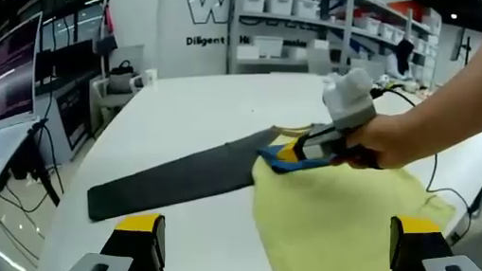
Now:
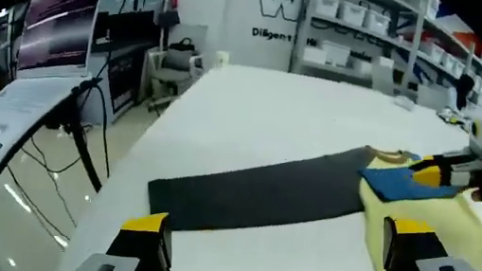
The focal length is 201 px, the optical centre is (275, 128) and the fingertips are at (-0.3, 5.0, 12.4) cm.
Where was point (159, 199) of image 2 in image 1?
[94, 202]
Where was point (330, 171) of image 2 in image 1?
[228, 155]
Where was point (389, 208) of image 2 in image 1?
[285, 180]
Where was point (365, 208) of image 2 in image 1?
[255, 182]
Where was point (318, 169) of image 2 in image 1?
[218, 155]
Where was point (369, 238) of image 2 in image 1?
[256, 207]
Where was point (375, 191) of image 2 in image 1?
[271, 166]
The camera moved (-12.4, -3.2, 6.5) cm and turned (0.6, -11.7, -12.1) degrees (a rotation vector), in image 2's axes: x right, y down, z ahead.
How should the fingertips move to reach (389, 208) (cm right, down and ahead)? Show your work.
Same point in image 1: (285, 180)
Lens distortion: too large to triangulate
Depth ≈ 28.1 cm
Right of the camera ≈ 19.3 cm
Down from the camera ≈ 13.6 cm
From the fingertips = (right, down, depth) - fingertips = (19.3, 13.6, 28.1) - (-0.3, 5.0, 12.4) = (19.6, 8.6, 15.7) cm
Between the fingers? no
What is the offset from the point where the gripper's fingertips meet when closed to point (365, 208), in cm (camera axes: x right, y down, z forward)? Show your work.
Same point in image 1: (255, 182)
Lens distortion: too large to triangulate
Depth ≈ 27.2 cm
Right of the camera ≈ 14.1 cm
Down from the camera ≈ 12.4 cm
From the fingertips = (right, down, depth) - fingertips = (14.1, 12.4, 27.2) - (-0.3, 5.0, 12.4) = (14.4, 7.4, 14.8) cm
Between the fingers? no
